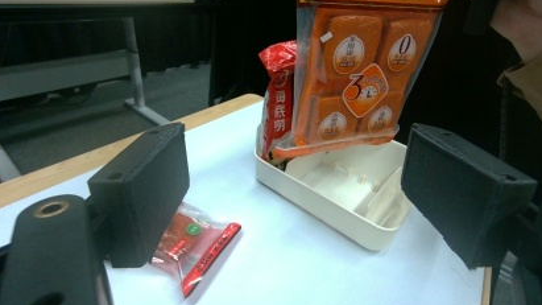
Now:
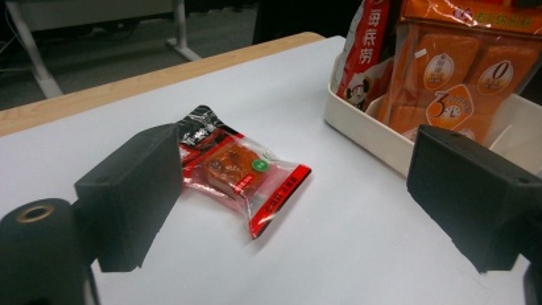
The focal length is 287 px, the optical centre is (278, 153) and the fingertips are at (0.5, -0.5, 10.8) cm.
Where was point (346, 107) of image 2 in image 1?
[269, 168]
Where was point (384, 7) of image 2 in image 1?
[287, 87]
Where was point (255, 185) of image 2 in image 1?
[187, 248]
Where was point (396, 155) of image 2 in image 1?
[318, 206]
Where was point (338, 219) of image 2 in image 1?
[264, 269]
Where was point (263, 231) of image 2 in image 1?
[194, 289]
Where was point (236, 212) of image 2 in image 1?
[171, 274]
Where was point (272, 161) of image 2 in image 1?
[205, 223]
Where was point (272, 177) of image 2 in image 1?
[206, 238]
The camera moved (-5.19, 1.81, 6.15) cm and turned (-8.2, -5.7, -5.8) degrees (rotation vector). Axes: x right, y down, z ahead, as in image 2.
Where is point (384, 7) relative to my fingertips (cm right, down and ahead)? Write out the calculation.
In image 1: (287, 87)
Lens distortion: small
Without the rotation = (287, 87) rotated by (8.2, 5.7, 5.8) degrees = (326, 44)
Disparity in x = 326 - 384 = -58 px
Pixels from centre = 326 - 278 = 48 px
Depth = (focal length · move right - pixels from centre · move ahead) / disparity = (287 · (-5.19) - 48 · 6.15) / (-58) = (-1489.53 - 295.2) / (-58) = -1784.73 / (-58) = 30.8 cm
Right of the camera ≈ 11.5 cm
Down from the camera ≈ -15.9 cm
Offset = (right, down, depth) - fingertips = (11.5, -15.9, 30.8) - (0.5, -0.5, 10.8) = (11.0, -15.4, 20.0) cm
Would closing now pinch that exact spot? no
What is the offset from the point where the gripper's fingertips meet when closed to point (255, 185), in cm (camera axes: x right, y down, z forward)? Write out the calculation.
In image 1: (187, 248)
Lens distortion: small
Without the rotation = (187, 248) rotated by (8.2, 5.7, 5.8) degrees = (214, 195)
Disparity in x = 214 - 255 = -41 px
Pixels from centre = 214 - 278 = -64 px
Depth = (focal length · move right - pixels from centre · move ahead) / disparity = (287 · (-5.19) - (-64) · 6.15) / (-41) = (-1489.53 - (-393.6)) / (-41) = -1095.93 / (-41) = 26.7 cm
Right of the camera = (x - centre x) · depth / focal length = (255 - 278) · 26.7 / 287 = -2.1 cm
Down from the camera = (y - centre y) · depth / focal length = (185 - 153) · 26.7 / 287 = 3.0 cm
Offset = (right, down, depth) - fingertips = (-2.1, 3.0, 26.7) - (0.5, -0.5, 10.8) = (-2.6, 3.5, 15.9) cm
Would closing now pinch that exact spot? no
